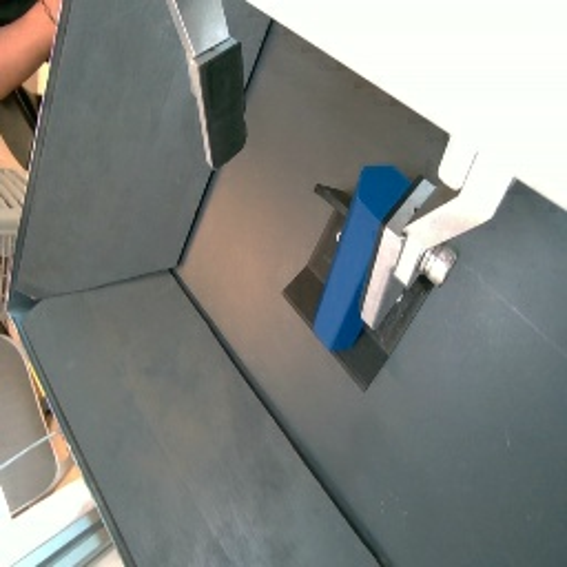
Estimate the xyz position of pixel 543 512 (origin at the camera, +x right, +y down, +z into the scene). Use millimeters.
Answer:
(239, 154, 307)

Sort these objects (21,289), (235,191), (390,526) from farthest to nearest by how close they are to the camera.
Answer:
(21,289) → (235,191) → (390,526)

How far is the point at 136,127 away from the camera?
0.439m

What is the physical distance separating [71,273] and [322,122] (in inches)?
15.56

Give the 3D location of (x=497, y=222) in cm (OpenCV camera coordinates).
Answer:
(19.9, -4.1, 31.0)

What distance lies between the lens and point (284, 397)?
17.46 inches

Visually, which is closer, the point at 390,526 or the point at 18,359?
the point at 390,526

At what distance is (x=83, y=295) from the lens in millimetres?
520

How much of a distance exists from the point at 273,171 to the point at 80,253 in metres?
0.298

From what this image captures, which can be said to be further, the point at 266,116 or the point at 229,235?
the point at 229,235

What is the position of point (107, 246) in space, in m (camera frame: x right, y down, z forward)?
(-0.246, -0.040, 0.498)

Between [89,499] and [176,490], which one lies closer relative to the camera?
[176,490]

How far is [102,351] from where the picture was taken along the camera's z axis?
485mm

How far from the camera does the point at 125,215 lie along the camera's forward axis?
0.483 meters

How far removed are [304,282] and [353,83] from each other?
17.0cm

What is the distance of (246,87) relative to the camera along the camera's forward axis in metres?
0.439

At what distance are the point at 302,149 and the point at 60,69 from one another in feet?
0.971

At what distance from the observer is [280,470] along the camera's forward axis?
42.0 cm

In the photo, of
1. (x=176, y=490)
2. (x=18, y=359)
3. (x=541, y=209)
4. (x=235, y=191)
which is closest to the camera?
(x=541, y=209)

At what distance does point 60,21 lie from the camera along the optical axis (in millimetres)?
387

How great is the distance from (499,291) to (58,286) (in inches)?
22.38

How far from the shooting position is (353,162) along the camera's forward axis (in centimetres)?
37.5
